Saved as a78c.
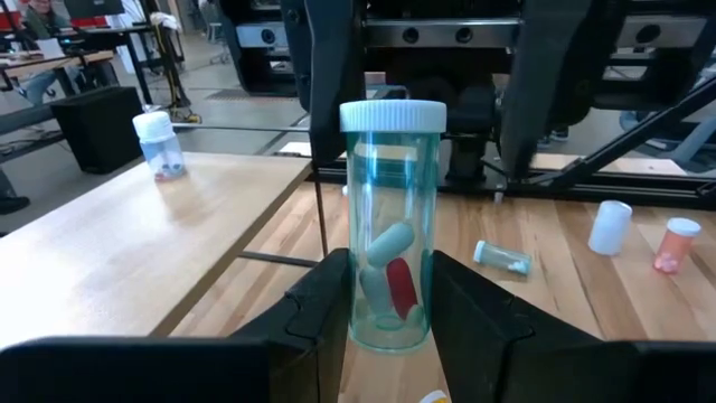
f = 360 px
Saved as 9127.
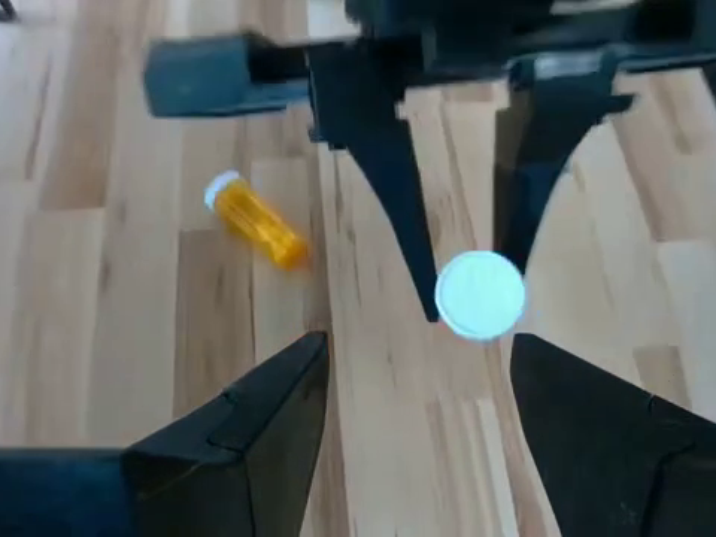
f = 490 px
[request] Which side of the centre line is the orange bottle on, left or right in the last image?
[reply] left
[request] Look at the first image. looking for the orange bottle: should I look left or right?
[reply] right
